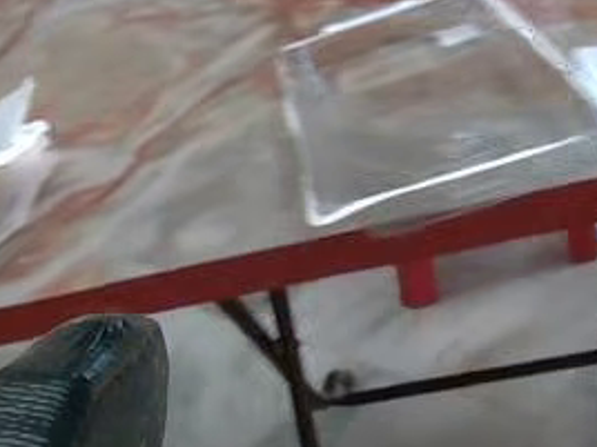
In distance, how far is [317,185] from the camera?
355 millimetres

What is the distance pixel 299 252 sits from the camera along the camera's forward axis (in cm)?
32.5

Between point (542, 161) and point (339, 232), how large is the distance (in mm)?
75

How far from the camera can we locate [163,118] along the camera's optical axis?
1.566 feet

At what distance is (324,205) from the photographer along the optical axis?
0.338 metres

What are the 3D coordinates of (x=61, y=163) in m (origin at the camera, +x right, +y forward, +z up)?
(-0.120, 0.466, 0.030)

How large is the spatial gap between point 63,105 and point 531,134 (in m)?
0.311

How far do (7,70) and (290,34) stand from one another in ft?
0.794

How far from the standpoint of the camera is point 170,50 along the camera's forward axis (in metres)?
0.576

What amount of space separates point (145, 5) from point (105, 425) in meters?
0.647

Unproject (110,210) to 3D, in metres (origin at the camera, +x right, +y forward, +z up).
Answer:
(-0.082, 0.401, 0.005)

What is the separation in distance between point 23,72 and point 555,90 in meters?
0.408

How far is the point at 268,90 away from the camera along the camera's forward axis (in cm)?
46.4

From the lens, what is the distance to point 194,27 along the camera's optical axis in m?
0.598

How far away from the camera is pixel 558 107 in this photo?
348mm

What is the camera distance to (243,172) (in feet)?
1.287

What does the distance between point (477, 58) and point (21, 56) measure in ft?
1.294

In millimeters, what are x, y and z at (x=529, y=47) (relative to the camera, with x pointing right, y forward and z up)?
(103, 407, 78)
